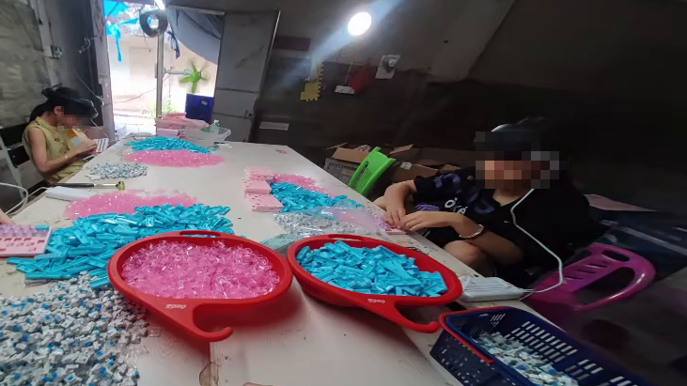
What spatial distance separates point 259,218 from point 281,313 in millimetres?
508

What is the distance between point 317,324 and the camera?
540 millimetres

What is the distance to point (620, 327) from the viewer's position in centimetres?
253.1

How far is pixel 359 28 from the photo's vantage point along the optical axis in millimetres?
3710

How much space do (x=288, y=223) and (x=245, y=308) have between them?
0.534 m

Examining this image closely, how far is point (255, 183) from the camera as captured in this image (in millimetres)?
1185

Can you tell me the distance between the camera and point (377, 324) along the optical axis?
0.605 m

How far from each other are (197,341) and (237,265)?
207 mm

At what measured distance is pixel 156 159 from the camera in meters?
1.352

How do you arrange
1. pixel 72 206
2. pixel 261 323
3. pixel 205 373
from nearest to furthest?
pixel 205 373 → pixel 261 323 → pixel 72 206

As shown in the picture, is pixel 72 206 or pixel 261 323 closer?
pixel 261 323

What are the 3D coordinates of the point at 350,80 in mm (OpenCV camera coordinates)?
(-1, -1708, 4053)

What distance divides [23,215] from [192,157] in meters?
0.992

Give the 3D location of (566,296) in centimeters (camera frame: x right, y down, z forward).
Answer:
(118.8, 81.3, 222.3)

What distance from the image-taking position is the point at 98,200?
2.382 feet

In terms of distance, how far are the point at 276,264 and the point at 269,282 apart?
0.054 metres

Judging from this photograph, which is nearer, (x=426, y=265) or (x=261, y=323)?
(x=261, y=323)

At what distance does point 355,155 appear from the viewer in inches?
143.44

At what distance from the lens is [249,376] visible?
1.214 feet

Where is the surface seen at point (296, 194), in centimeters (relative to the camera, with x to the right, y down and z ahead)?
(-17.6, 0.5, 119.3)

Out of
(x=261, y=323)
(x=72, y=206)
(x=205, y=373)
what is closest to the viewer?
(x=205, y=373)

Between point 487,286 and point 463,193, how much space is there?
23.29 inches

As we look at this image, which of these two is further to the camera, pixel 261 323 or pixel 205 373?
pixel 261 323
